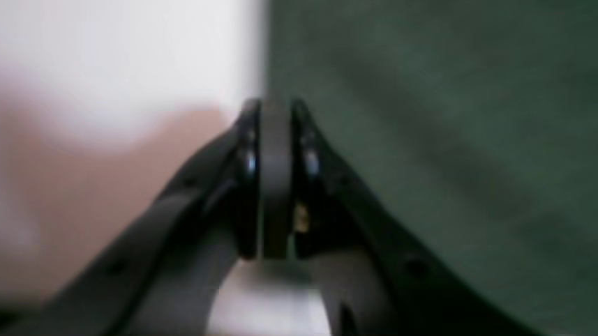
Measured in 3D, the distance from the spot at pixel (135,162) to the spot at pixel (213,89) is 0.047m.
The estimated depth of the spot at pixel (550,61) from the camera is 0.138m.
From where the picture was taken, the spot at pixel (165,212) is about 0.074m away.
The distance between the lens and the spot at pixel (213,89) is 0.152m.
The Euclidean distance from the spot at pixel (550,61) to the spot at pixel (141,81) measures 0.157m.
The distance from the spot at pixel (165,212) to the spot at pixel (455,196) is 0.111m.
